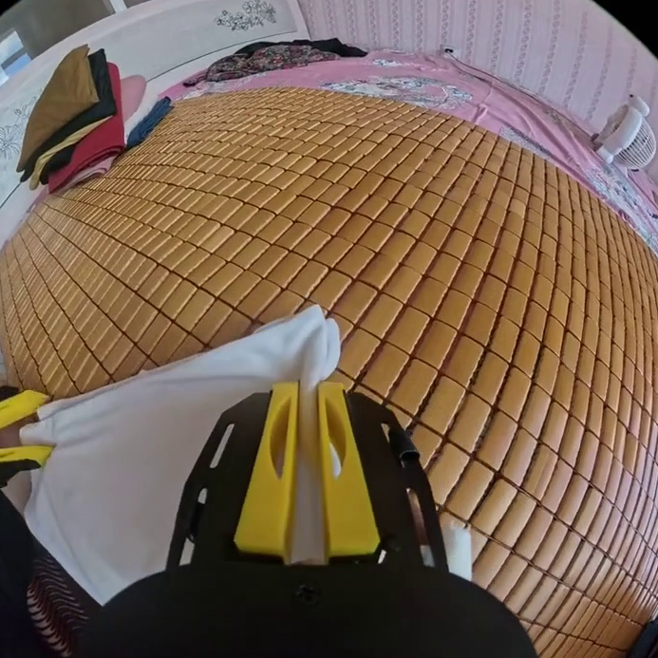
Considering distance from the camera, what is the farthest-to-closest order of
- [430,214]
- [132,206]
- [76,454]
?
[132,206], [430,214], [76,454]

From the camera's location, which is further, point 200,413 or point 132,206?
point 132,206

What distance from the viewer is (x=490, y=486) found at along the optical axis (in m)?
0.135

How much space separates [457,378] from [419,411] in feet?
0.122

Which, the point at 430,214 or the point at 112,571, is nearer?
the point at 112,571

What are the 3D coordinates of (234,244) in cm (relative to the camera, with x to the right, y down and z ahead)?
(-9.1, -8.5, 24.9)

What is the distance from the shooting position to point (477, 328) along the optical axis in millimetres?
189

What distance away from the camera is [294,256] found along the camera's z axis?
23.4 centimetres

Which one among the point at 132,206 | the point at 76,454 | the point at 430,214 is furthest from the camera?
the point at 132,206

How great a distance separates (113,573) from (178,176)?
479 millimetres

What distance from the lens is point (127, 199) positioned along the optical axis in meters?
0.325

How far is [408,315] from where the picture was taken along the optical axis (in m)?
0.198

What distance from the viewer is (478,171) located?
295 mm

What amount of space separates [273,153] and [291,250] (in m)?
0.197

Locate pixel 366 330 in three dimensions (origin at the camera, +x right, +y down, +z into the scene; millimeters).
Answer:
(27, 1, 194)

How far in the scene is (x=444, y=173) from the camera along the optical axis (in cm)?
28.9

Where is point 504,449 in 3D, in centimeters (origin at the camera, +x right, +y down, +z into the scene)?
(12.0, 7.4, 14.5)

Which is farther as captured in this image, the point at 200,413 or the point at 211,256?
the point at 211,256

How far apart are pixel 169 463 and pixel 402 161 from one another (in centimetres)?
39.6

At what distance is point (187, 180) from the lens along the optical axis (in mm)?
320

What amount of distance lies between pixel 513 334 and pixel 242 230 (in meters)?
0.262

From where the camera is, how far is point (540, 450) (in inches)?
5.62

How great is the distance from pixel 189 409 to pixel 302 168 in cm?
29.7
